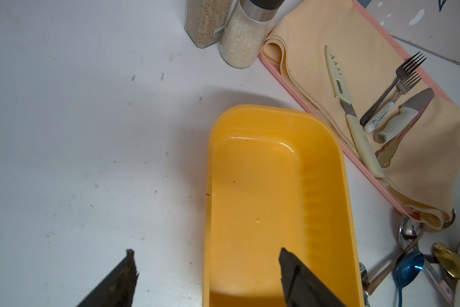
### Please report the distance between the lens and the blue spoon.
26.1 cm

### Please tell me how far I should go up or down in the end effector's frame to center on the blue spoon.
down: 16.2 cm

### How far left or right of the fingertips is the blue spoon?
right: 29.3 cm

